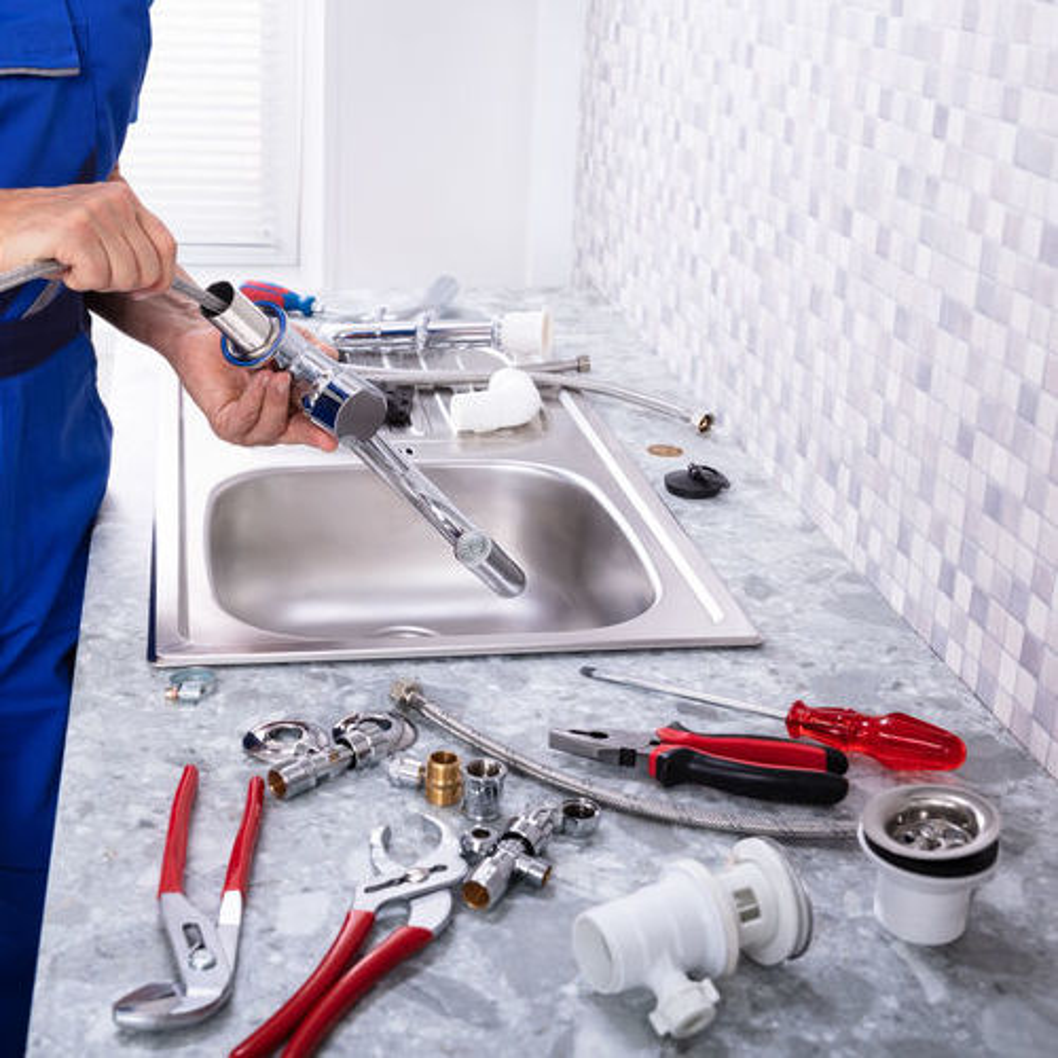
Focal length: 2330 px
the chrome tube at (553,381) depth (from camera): 210 cm
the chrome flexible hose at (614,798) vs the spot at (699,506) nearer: the chrome flexible hose at (614,798)
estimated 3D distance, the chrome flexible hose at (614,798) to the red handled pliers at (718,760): 7 cm
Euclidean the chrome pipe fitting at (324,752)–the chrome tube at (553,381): 78 cm
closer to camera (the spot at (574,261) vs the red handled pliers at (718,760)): the red handled pliers at (718,760)
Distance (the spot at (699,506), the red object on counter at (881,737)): 45 cm
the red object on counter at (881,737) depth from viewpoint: 140 cm
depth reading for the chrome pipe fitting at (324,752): 138 cm
